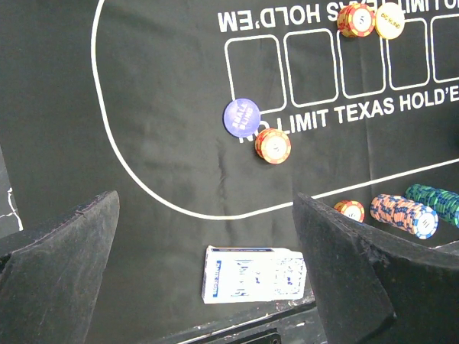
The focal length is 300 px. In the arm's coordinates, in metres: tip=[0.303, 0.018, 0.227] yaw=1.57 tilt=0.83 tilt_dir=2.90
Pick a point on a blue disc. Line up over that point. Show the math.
Blue disc: at (242, 114)
Going straight down, the gripper lands at: (160, 164)
Error right in the picture ≈ 0.099 m
Error up in the picture ≈ 0.061 m
Picture right, in the arm's axes = (cos(yaw), sin(yaw)) = (cos(1.57), sin(1.57)) = (0.001, 1.000)
Picture up, in the arm's axes = (-sin(yaw), cos(yaw)) = (-1.000, 0.001)
Move = error right × picture right + error up × picture up = 0.099 × (0.001, 1.000) + 0.061 × (-1.000, 0.001) = (-0.061, 0.099) m
Goal = tip + move = (0.303, 0.018) + (-0.061, 0.099) = (0.242, 0.117) m
Distance to move = √((-0.061)² + 0.099²) = 0.116 m
Lined up before the move (within 0.02 m)? 0.116 ≥ 0.02, so no
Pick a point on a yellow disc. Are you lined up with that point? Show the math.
Yellow disc: at (390, 17)
Going straight down, the gripper lands at: (160, 164)
Error right in the picture ≈ 0.311 m
Error up in the picture ≈ 0.199 m
Picture right, in the arm's axes = (cos(yaw), sin(yaw)) = (cos(1.57), sin(1.57)) = (0.001, 1.000)
Picture up, in the arm's axes = (-sin(yaw), cos(yaw)) = (-1.000, 0.001)
Move = error right × picture right + error up × picture up = 0.311 × (0.001, 1.000) + 0.199 × (-1.000, 0.001) = (-0.199, 0.311) m
Goal = tip + move = (0.303, 0.018) + (-0.199, 0.311) = (0.104, 0.329) m
Distance to move = √((-0.199)² + 0.311²) = 0.369 m
Lined up (within 0.02 m)? 0.369 ≥ 0.02, so no
